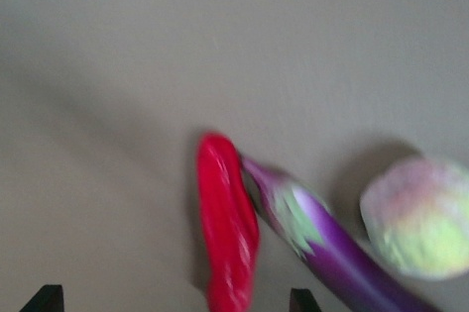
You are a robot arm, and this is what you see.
Operator: Suppose the peach was accidentally set down in the chili seen at (228, 230)'s spot. To return it, should it go left or right in this view?
Robot: right
Operator: Suppose the image were accidentally flipped top-to-bottom. On which side of centre would the purple eggplant then be, right or left?
Robot: right
Operator: Taking the top-left corner as the origin, which would have the maximum y pixel coordinate, the purple eggplant or the peach?
Robot: the purple eggplant
Operator: If something were placed exactly halfway between the peach and the chili seen at (228, 230), would it appear to the right of the peach?
Robot: no
Operator: If the photo were mistakenly rotated 180 degrees and then flipped top-to-bottom, which side of centre would the purple eggplant be on, left or right?
Robot: left
